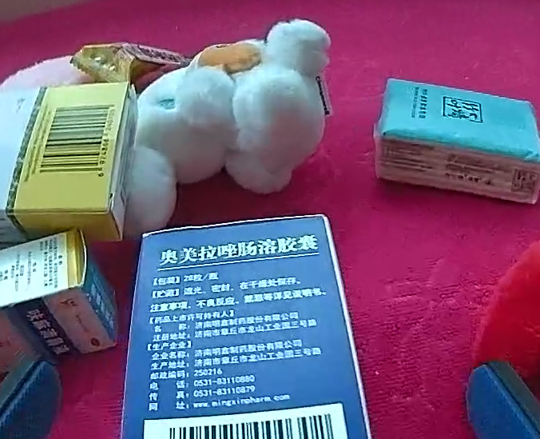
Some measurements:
**Need the closer of the spot at pixel (260, 341) and the spot at pixel (25, 99) to the camera. Return JSON.**
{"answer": "spot at pixel (260, 341)"}

**What's the straight distance from the spot at pixel (95, 266) over to the spot at pixel (107, 237) (cm)? Return JSON.**
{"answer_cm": 1.0}

**How far away from the viewer does the spot at pixel (107, 237) sit (cm)? Return JSON.**
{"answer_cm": 15.3}

**Is the camera more than 30 cm away from the spot at pixel (95, 266)? Return JSON.**
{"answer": false}

